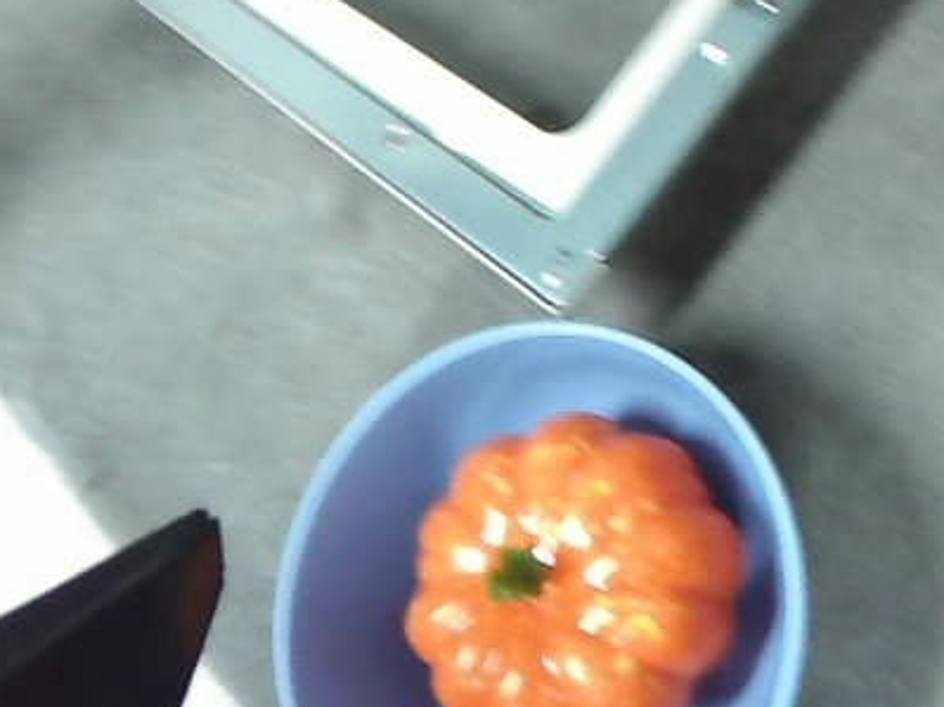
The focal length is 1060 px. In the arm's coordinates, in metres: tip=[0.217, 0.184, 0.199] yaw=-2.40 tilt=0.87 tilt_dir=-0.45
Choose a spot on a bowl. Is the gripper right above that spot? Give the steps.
Bowl: at (346, 665)
Going straight down, the gripper lands at: (886, 664)
Error right in the image ≈ -0.132 m
Error up in the image ≈ 0.000 m
Image right, in the arm's axes = (cos(yaw), sin(yaw)) = (cos(-2.40), sin(-2.40)) = (-0.737, -0.675)
Image up, in the arm's axes = (-sin(yaw), cos(yaw)) = (0.675, -0.737)
Move = error right · image right + error up · image up = -0.132 · (-0.737, -0.675) + 0.000 · (0.675, -0.737) = (0.097, 0.089) m
Target = tip + move = (0.217, 0.184) + (0.097, 0.089) = (0.314, 0.273) m
Length of the move = √(0.097² + 0.089²) = 0.132 m
Lined up (within 0.02 m)? 0.132 ≥ 0.02, so no
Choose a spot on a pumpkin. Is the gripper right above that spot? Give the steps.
Pumpkin: at (573, 587)
Going straight down, the gripper lands at: (886, 664)
Error right in the image ≈ -0.057 m
Error up in the image ≈ 0.013 m
Image right, in the arm's axes = (cos(yaw), sin(yaw)) = (cos(-2.40), sin(-2.40)) = (-0.737, -0.675)
Image up, in the arm's axes = (-sin(yaw), cos(yaw)) = (0.675, -0.737)
Move = error right · image right + error up · image up = -0.057 · (-0.737, -0.675) + 0.013 · (0.675, -0.737) = (0.051, 0.029) m
Target = tip + move = (0.217, 0.184) + (0.051, 0.029) = (0.268, 0.213) m
Length of the move = √(0.051² + 0.029²) = 0.059 m
Lined up (within 0.02 m)? 0.059 ≥ 0.02, so no
